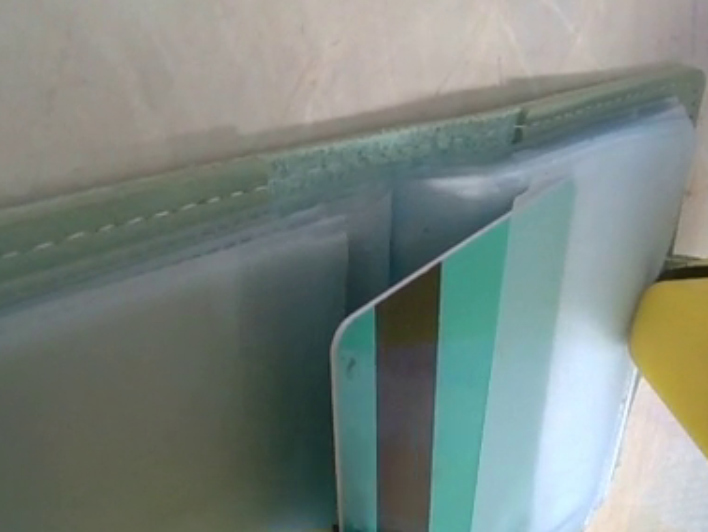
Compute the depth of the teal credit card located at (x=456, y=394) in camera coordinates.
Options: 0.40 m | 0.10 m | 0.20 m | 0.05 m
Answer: 0.10 m
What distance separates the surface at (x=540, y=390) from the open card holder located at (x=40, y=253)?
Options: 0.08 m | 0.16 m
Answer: 0.08 m
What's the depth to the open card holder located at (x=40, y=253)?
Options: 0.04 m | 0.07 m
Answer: 0.07 m
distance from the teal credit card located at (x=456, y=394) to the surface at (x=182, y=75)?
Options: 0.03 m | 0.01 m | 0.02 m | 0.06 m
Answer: 0.06 m
